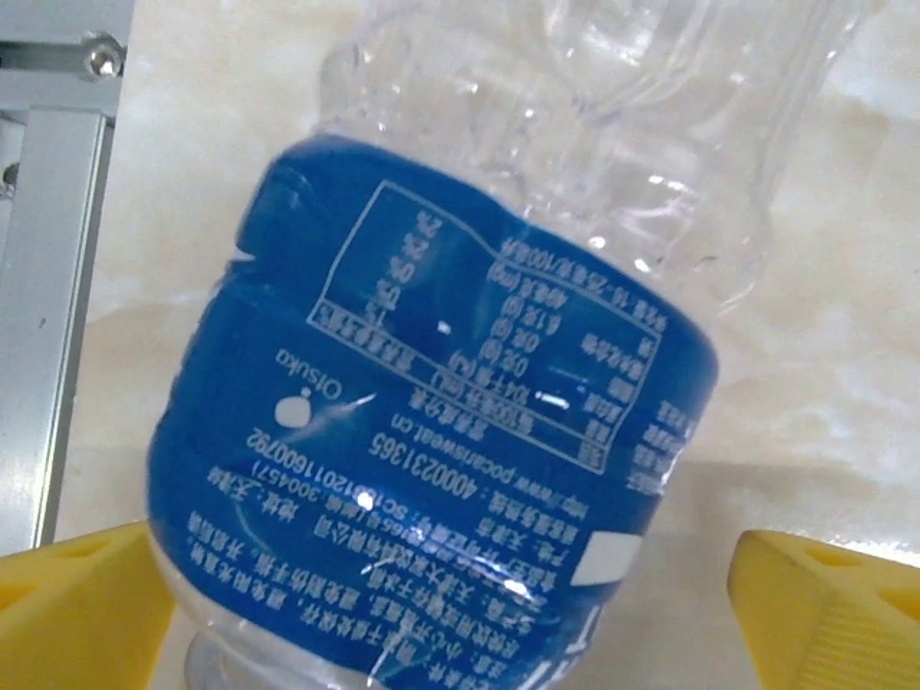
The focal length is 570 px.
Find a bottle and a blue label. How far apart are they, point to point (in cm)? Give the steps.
Bottle: pixel (446, 381), depth ≈ 5.4 cm
Blue label: pixel (429, 420), depth ≈ 5.4 cm
Offset in the image plane ≈ 0.4 cm
Depth offset = 5.4 - 5.4 = 0.0 cm
Total distance = √(offset in the image plane² + depth offset²) = √(0.4² + 0.0²) = 0.4 cm
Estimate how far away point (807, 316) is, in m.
0.11
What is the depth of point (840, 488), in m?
0.11
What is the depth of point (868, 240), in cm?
11.0
